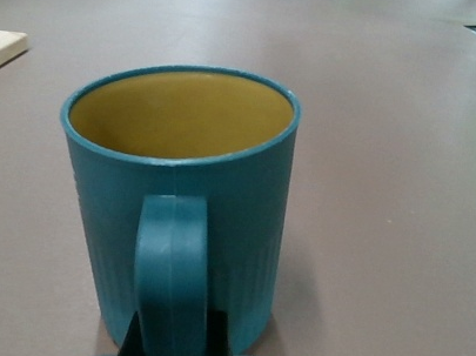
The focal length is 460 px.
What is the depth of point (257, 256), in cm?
14.6
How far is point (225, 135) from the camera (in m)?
0.18
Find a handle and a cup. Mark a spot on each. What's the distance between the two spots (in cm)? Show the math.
Handle: at (172, 236), depth ≈ 11.0 cm
Cup: at (182, 148), depth ≈ 18.8 cm
Offset in the image plane ≈ 2.4 cm
Depth offset = 18.8 − 11.0 = 7.8 cm
Total distance = √(offset in the image plane² + depth offset²) = √(2.4² + 7.8²) = 8.2 cm
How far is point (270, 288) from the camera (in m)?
0.17
